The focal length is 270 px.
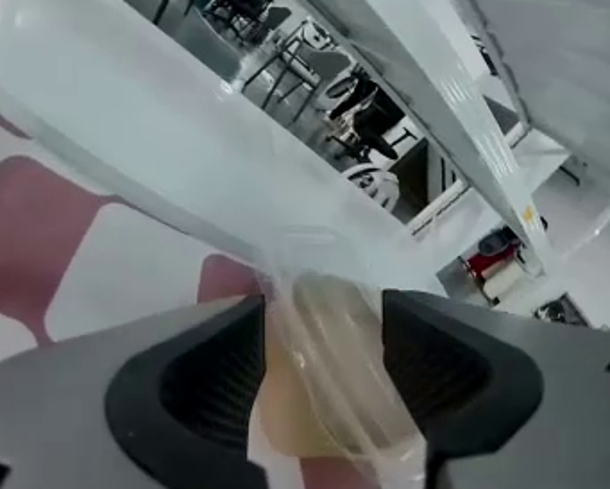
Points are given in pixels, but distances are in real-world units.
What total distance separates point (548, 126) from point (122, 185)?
1.403 metres

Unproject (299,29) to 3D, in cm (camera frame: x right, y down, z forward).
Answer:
(-17.4, -392.2, 395.5)

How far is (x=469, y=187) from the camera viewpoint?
117.1 centimetres

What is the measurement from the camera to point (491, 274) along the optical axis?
350.2cm

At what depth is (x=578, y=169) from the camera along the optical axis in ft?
8.926

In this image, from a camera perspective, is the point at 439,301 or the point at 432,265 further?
the point at 432,265

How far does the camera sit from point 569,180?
9.531 ft

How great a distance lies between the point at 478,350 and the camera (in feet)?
0.185

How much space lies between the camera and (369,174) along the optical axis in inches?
50.06

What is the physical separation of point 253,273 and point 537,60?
1002 mm

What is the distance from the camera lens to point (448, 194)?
4.124 ft

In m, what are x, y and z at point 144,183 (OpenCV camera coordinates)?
(-0.208, -0.068, 0.318)

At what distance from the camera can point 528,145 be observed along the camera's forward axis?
98.8 centimetres

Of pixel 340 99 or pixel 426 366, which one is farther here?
pixel 340 99

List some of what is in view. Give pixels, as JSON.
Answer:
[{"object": "container", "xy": [324, 371]}]

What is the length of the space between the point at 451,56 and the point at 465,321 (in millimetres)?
304

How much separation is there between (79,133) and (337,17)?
0.664 meters

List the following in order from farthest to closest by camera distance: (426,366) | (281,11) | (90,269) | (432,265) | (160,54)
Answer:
1. (281,11)
2. (432,265)
3. (160,54)
4. (90,269)
5. (426,366)
